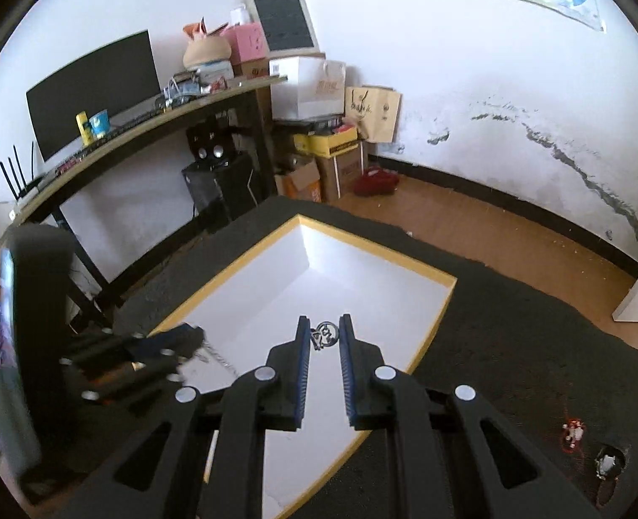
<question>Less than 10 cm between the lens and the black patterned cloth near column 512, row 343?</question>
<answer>no</answer>
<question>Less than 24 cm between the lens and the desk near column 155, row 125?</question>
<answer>no</answer>
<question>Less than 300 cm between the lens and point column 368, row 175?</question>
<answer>yes</answer>
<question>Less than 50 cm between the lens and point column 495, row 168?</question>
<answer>no</answer>
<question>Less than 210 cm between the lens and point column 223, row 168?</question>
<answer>yes</answer>
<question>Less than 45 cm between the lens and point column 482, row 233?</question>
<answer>no</answer>
